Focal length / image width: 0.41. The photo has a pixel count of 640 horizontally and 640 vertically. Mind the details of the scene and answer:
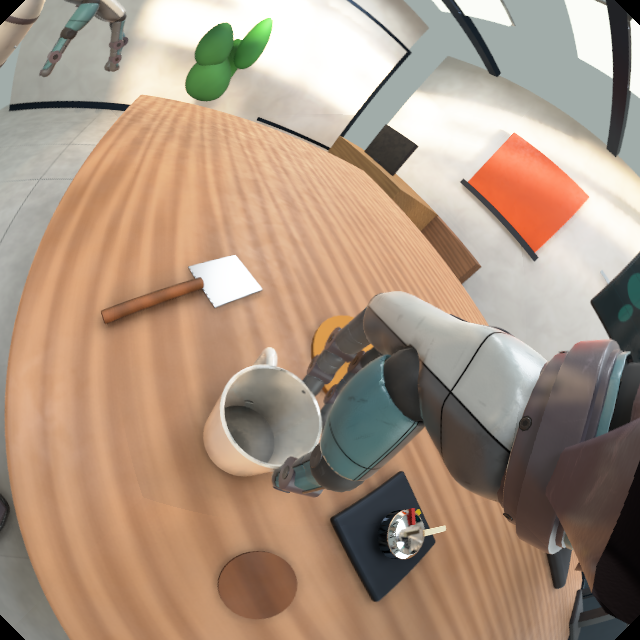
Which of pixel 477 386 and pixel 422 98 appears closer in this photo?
pixel 477 386

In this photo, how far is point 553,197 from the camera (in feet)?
6.581

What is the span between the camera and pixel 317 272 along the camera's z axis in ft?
1.667

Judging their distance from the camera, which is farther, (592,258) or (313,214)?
(592,258)

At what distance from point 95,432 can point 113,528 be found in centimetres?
9.0

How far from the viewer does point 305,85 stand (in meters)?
2.699

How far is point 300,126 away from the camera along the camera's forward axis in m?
3.305

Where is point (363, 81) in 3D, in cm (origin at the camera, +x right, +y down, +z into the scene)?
(67.6, -370.4, 284.1)

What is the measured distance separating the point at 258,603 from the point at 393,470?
0.253 metres

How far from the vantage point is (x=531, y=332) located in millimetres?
2430

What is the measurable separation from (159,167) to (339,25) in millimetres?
3986

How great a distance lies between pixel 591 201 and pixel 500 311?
6.320 feet

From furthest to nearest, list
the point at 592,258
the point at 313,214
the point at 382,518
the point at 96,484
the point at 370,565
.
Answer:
1. the point at 592,258
2. the point at 313,214
3. the point at 382,518
4. the point at 370,565
5. the point at 96,484

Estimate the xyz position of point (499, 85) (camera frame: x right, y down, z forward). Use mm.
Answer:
(2705, -3534, 2121)

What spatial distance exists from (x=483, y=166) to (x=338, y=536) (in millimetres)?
4027

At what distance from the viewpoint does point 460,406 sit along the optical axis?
6.6 centimetres

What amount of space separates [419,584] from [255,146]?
1.237m

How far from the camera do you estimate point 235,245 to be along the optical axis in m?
0.422

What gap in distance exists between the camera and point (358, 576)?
19.6cm

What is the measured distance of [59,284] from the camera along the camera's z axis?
204 mm

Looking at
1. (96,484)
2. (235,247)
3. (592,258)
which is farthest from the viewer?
(592,258)

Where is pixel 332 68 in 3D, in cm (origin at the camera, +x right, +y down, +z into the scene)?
(18.0, -362.7, 254.2)

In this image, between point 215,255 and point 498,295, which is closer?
point 215,255
